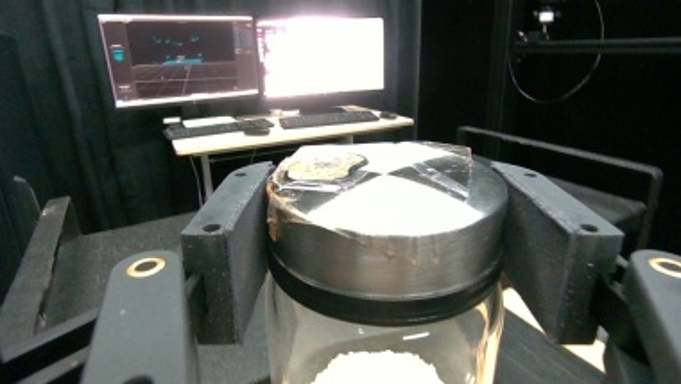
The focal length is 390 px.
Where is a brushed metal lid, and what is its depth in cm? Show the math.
Position in the image: (386, 209)
Opposite edges: (269, 221), (500, 221)
Apparent size = 500 - 269 = 231 px
Physical size ≈ 4.8 cm
Depth = focal length × physical size / apparent size = 390 × 4.8 / 231 = 8.1 cm
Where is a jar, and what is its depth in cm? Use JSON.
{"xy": [386, 304], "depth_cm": 7.4}
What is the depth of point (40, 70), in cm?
193.3
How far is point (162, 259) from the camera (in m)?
0.071
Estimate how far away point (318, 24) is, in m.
2.182
